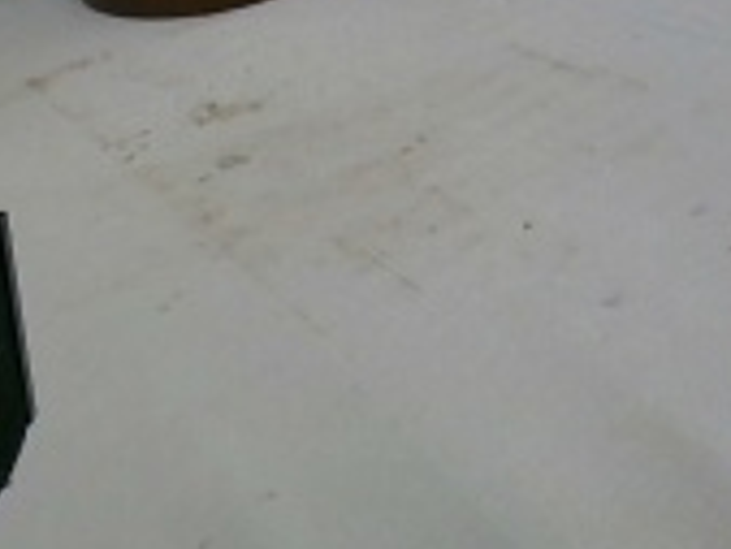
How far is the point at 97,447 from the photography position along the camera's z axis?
17.2 cm

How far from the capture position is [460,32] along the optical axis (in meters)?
0.303

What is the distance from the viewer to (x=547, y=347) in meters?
0.182

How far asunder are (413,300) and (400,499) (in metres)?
0.053

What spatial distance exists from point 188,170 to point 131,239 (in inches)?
1.27

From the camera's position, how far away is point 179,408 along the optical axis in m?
0.179

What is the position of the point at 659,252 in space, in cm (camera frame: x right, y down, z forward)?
(6.2, -0.4, 20.3)

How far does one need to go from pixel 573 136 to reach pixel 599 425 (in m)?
0.102

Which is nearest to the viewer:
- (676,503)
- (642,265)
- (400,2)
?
(676,503)

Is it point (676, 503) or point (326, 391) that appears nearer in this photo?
point (676, 503)

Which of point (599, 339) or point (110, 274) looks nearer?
point (599, 339)

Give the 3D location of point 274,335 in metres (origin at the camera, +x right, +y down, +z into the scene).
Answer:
(-0.019, 0.013, 0.193)

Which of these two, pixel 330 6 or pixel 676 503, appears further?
pixel 330 6

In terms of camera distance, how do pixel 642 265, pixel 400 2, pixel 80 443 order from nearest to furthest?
pixel 80 443, pixel 642 265, pixel 400 2

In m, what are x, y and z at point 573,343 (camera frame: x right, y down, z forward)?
(0.040, 0.013, 0.183)

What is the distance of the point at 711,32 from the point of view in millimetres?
286

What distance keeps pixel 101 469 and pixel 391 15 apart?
20.5 centimetres

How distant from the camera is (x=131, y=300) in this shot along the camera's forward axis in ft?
0.683

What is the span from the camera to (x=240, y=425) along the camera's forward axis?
0.174 meters

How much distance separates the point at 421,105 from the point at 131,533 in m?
0.154

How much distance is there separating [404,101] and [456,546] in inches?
6.03

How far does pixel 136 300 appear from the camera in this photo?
20.8cm

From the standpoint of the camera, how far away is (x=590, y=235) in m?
0.210
